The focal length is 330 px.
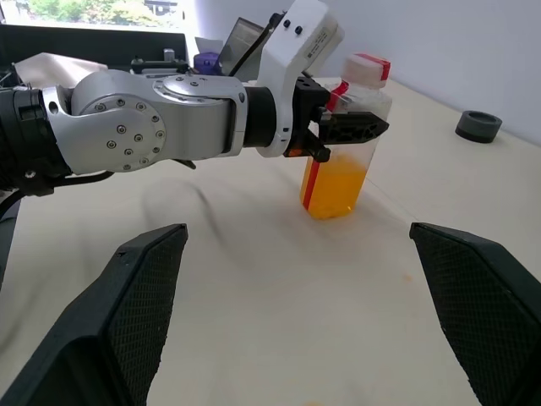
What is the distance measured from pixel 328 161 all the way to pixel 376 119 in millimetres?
55

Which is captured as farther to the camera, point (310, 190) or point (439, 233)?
point (310, 190)

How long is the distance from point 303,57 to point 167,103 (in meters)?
0.098

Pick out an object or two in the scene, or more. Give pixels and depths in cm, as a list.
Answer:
- bottle [343, 144]: 29.1 cm

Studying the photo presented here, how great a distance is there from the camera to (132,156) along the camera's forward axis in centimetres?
22.4

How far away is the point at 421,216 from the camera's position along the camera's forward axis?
0.391 m

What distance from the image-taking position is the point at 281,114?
0.837ft

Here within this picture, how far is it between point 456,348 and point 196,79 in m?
0.220

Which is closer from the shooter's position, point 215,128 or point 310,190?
point 215,128

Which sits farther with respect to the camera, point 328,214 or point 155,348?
point 328,214

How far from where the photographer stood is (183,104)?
0.718 ft

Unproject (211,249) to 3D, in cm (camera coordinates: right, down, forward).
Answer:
(-5.1, 4.4, 31.5)

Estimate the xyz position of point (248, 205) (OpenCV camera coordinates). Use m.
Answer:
(-0.020, 0.002, 0.376)

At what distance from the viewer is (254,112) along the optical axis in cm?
25.3

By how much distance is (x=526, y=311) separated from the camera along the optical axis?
6.0 centimetres

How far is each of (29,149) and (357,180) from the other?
0.279 metres

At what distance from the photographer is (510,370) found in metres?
0.063

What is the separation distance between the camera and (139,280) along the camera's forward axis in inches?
2.71
